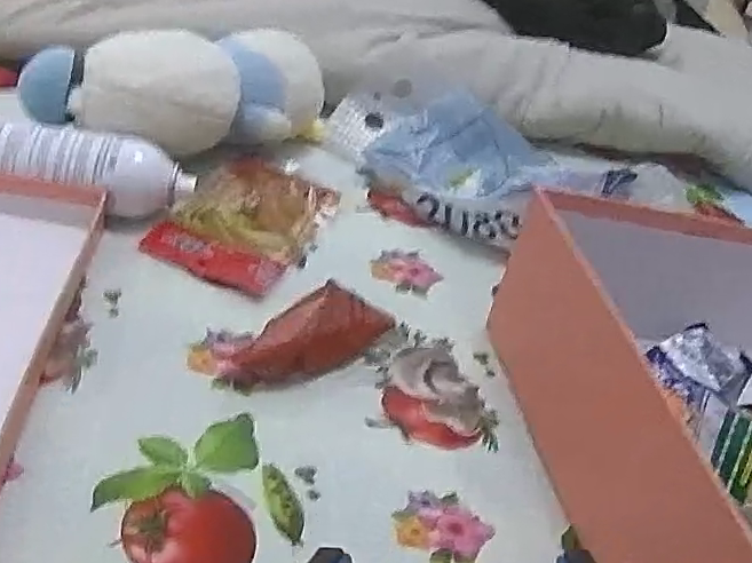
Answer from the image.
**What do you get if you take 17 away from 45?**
Taking 17 away from 45 leaves 28.

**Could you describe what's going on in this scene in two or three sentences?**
A pale surface printed with flowers and vegetables is scattered with packets and plastic wrappers, with an open orange-pink box on each side. A white bottle and a white and blue plush toy lie toward the back left. Behind them is some rumpled beige fabric.

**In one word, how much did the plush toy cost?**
Unknown

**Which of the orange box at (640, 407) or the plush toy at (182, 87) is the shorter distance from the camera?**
The orange box.

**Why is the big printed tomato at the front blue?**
The big printed tomato is actually red, with green leaves above it.

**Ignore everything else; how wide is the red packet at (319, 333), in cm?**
4.8 cm.

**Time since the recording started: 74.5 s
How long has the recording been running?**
74.5 seconds

